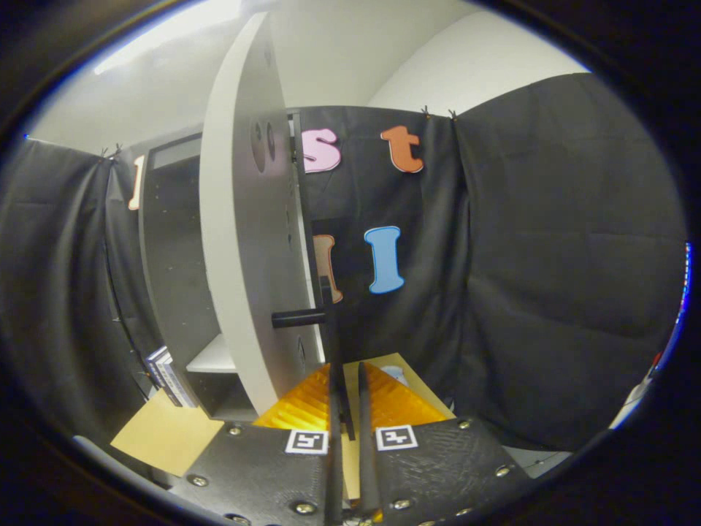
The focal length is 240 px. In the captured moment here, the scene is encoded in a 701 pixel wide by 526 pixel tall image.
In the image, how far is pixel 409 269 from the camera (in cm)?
101.6

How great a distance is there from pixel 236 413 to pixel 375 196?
1.03 m

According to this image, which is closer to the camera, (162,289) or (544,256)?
(162,289)

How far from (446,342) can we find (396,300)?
15.67 inches

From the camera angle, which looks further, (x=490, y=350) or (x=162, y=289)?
(x=490, y=350)

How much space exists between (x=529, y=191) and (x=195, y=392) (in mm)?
1309

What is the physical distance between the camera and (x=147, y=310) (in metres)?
0.78

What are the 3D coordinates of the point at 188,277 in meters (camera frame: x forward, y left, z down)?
(0.576, 0.465, 0.044)

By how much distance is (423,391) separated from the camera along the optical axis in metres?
0.69

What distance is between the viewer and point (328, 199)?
36.86 inches

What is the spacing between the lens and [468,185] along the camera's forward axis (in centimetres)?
99.0

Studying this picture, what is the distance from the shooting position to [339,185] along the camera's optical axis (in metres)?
0.94

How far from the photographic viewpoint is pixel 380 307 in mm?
1007

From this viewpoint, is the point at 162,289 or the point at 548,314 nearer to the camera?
the point at 162,289

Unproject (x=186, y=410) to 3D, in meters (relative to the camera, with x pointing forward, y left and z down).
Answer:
(0.573, 0.626, 0.637)

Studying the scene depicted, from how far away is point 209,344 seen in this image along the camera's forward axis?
605mm

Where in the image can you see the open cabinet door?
(245,240)

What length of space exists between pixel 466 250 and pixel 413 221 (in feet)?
1.01
